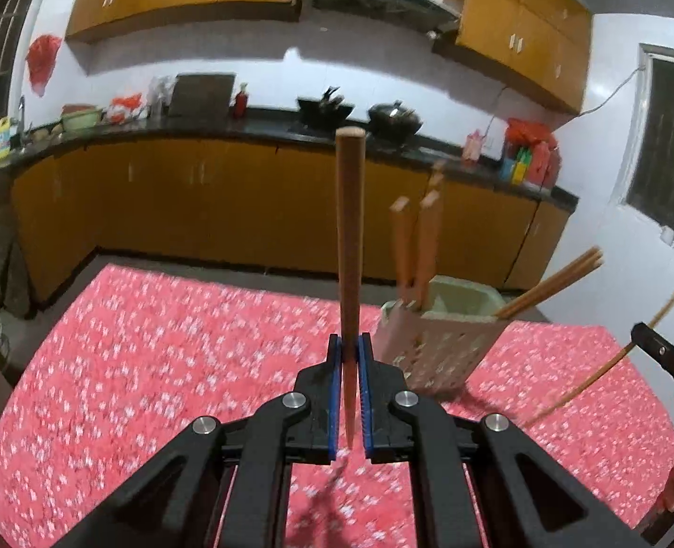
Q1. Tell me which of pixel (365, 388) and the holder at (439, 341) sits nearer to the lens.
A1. pixel (365, 388)

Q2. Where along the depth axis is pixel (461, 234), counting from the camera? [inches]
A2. 60.8 inches

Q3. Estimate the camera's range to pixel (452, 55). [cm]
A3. 136.2 centimetres

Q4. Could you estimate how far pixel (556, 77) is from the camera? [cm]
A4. 117.5 centimetres

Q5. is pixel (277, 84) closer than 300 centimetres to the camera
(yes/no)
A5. yes

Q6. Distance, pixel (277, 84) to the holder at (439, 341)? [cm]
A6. 181.5 centimetres

